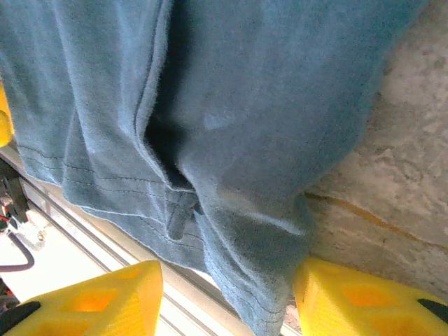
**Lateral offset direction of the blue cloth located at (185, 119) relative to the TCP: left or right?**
left

